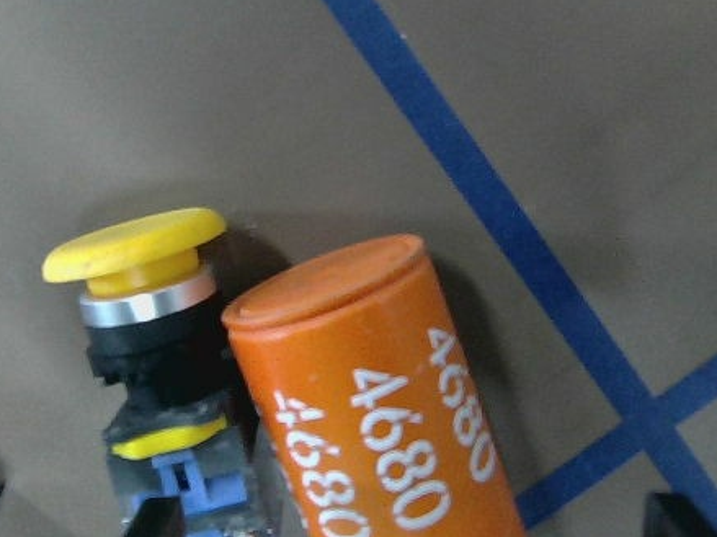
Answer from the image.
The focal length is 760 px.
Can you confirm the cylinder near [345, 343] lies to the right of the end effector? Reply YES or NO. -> NO
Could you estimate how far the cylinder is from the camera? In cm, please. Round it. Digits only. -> 15
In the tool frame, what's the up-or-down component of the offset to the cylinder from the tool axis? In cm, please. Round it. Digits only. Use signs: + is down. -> -4
